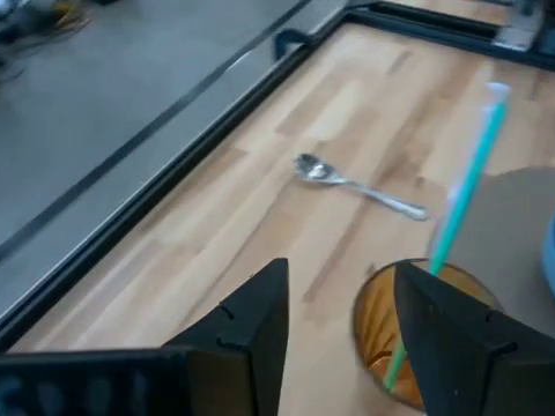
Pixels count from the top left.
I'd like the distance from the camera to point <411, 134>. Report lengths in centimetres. About 52.3 centimetres.
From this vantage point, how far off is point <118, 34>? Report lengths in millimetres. About 2643 millimetres.
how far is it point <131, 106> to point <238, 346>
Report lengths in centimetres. About 228.9 centimetres.
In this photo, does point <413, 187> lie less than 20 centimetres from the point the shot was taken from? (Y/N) N.
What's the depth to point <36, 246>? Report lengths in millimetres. About 1628 millimetres.
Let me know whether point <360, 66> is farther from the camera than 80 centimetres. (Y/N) N.
